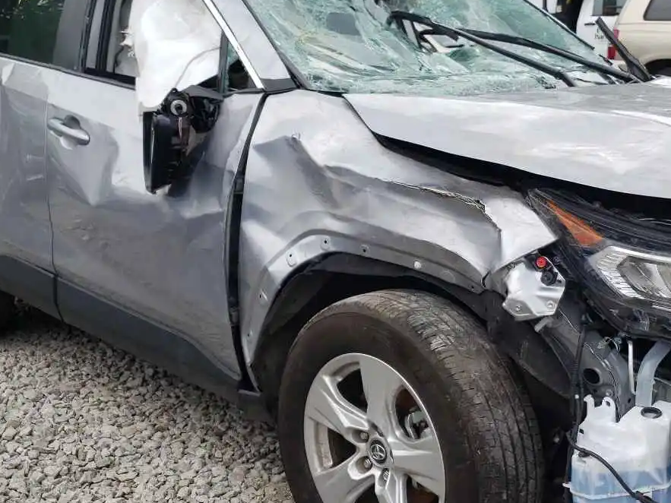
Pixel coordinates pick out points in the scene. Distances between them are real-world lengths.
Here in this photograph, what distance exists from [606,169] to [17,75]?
2529mm

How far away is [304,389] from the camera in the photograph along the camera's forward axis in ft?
8.95

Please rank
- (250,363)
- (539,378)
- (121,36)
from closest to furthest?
(539,378)
(250,363)
(121,36)

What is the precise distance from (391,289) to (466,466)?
54 centimetres

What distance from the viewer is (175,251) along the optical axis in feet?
10.3

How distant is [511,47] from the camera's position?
3551 millimetres

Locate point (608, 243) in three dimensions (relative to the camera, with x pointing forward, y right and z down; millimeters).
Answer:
(2256, 617, -18)

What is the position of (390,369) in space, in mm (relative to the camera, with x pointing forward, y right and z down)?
(2489, 137, 290)

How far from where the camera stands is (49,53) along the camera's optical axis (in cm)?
386

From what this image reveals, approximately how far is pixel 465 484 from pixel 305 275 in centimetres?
75

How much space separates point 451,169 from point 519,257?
355 mm

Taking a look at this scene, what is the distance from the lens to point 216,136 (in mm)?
3020

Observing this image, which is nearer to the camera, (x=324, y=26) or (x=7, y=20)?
(x=324, y=26)

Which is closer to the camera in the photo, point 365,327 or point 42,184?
point 365,327

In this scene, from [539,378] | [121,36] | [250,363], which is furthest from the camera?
[121,36]

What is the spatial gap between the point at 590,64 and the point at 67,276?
2044 millimetres

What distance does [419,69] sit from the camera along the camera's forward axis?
320 centimetres

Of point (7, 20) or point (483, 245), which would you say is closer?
point (483, 245)

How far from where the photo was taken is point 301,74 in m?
2.96

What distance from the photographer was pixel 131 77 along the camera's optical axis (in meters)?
3.48

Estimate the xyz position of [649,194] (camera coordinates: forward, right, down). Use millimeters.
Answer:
(2211, 698, -126)

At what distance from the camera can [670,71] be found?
10.5 m

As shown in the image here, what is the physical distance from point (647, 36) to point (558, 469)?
8887 mm
